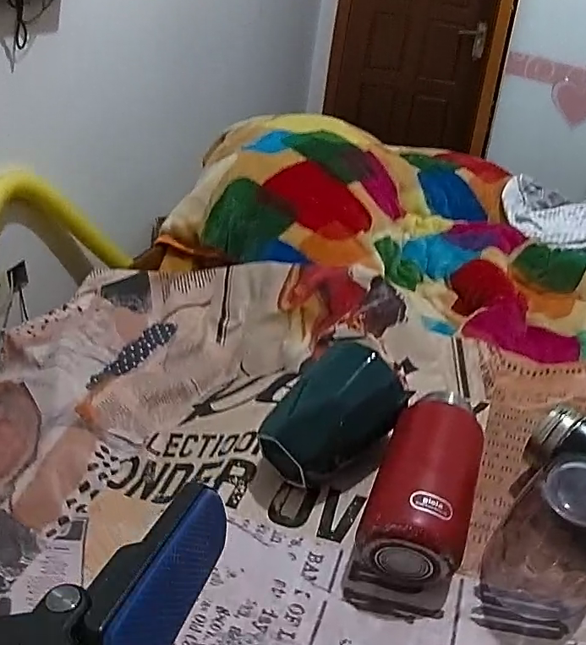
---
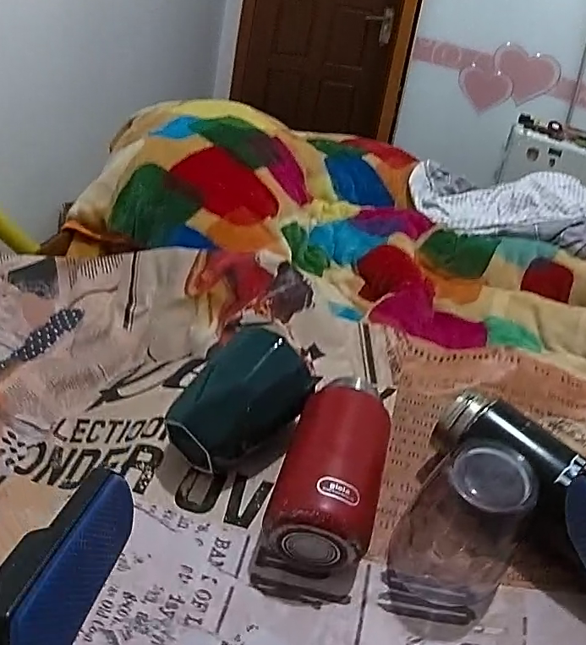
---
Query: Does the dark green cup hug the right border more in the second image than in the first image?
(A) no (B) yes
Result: (A) no
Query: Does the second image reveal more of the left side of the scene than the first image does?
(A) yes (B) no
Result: (B) no
